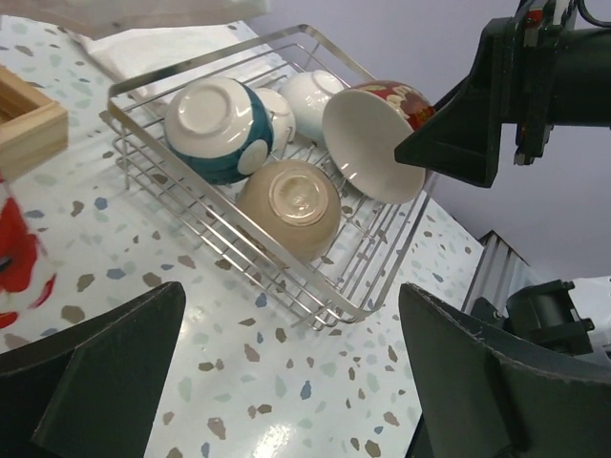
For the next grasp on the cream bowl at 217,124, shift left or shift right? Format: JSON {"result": "left"}
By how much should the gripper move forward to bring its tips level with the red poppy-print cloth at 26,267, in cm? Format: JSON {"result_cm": 3.6}
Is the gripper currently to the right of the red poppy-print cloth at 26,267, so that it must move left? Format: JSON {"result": true}
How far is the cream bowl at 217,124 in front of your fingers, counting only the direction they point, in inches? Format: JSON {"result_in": 9.3}
